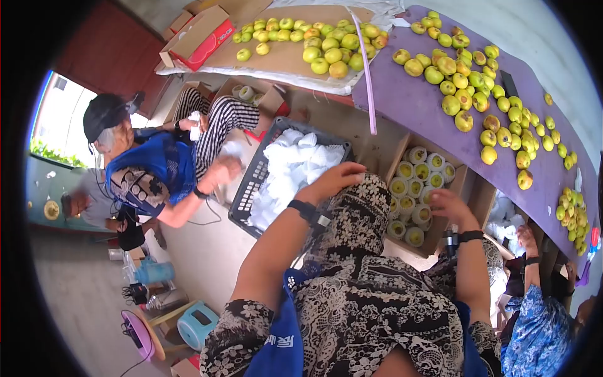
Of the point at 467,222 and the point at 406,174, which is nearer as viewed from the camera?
the point at 467,222

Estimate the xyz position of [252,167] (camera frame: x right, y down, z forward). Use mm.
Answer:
(-273, -112, 749)

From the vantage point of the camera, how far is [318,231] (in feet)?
1.474

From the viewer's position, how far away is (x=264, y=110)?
0.889m

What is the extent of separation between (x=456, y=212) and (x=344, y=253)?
1.036 feet

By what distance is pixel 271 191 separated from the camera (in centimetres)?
84.8

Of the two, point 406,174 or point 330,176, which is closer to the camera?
point 330,176

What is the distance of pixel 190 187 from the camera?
2.307 feet

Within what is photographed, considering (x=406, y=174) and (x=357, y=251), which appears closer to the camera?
(x=357, y=251)

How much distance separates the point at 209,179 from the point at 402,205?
0.730 meters

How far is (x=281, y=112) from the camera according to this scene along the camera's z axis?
3.205ft

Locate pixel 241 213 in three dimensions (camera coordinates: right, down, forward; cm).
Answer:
(-34.3, 8.3, 79.5)

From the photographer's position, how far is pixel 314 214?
0.439 m

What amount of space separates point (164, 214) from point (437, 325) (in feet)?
2.676

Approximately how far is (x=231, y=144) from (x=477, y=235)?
0.804 m

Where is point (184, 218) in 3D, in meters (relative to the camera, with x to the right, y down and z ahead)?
(-0.501, 0.086, 0.585)

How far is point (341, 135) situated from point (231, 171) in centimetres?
59.3

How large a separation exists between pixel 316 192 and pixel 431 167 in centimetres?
56.0

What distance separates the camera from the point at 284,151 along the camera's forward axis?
77.6 cm

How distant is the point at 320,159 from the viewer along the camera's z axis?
0.724m

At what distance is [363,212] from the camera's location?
437 mm
